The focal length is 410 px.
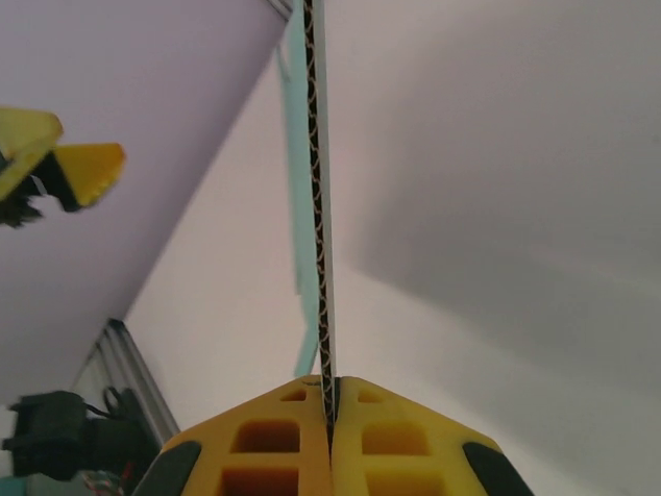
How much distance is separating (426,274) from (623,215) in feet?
0.497

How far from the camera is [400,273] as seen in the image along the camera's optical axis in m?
0.381

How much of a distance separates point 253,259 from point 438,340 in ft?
1.004

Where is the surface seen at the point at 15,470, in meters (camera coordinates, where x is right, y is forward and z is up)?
(-0.333, 0.429, -0.235)

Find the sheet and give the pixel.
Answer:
[319, 206]

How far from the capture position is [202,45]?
2.362 feet

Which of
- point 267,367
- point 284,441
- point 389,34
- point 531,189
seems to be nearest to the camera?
point 284,441

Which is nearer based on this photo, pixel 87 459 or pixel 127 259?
pixel 87 459

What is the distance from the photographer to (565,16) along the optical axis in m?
0.365

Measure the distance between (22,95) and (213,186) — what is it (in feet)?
0.994

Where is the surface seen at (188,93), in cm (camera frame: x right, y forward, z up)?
(-25.6, 72.9, 27.8)

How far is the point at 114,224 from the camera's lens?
715mm

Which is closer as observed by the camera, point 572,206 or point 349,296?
point 572,206

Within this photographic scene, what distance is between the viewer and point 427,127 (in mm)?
430

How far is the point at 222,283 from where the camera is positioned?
0.590m

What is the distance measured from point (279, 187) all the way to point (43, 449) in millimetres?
418

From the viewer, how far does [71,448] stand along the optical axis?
460mm

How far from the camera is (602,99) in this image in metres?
0.313
